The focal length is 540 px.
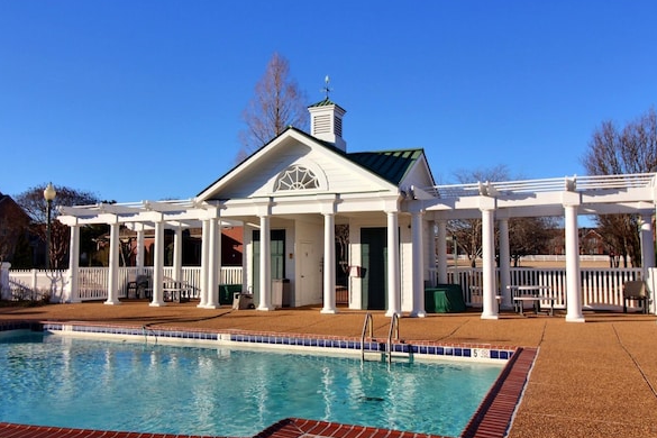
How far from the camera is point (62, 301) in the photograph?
19930 mm

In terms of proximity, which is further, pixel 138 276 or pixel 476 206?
pixel 138 276

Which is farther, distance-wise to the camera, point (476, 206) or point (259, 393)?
point (476, 206)

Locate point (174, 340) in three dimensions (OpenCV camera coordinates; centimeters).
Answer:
(-338, 268, 1179)

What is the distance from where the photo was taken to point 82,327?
42.9 ft

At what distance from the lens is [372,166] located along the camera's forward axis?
17.4m

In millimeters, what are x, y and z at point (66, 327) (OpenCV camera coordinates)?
(-6503, 2692, 13273)

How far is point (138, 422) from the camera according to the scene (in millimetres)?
6282

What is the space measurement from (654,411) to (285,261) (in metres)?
13.9

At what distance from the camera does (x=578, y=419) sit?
4.99m

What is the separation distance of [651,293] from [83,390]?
14.6 metres

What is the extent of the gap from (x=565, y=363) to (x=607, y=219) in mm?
19029

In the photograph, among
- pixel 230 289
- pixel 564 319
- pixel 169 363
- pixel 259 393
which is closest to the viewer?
pixel 259 393

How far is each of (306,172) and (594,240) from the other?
46.1 metres

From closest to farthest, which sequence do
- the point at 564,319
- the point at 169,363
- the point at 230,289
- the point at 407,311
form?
1. the point at 169,363
2. the point at 564,319
3. the point at 407,311
4. the point at 230,289

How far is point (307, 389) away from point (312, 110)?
12867 mm

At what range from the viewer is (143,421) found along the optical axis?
6330 mm

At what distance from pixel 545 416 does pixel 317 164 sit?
40.0 ft

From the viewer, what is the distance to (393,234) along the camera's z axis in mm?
14915

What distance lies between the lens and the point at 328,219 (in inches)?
625

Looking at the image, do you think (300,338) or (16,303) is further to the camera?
(16,303)

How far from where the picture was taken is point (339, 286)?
28.1 meters

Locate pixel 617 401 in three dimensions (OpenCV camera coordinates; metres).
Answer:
(3.00, 1.90, 5.67)
